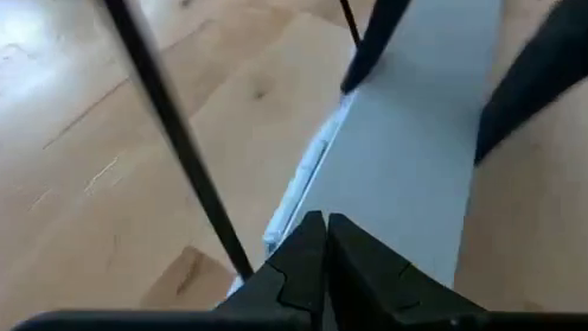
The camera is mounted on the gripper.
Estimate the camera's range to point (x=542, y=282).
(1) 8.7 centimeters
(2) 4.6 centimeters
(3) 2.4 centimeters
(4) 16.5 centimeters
(4)
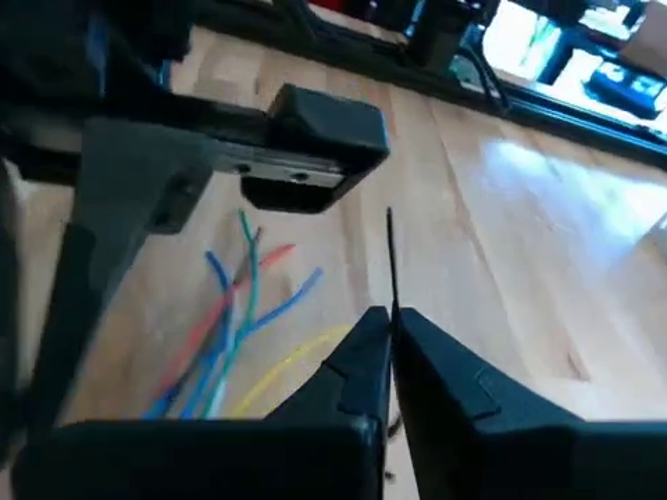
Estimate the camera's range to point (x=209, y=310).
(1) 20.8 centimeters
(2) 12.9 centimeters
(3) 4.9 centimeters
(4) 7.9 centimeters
(1)
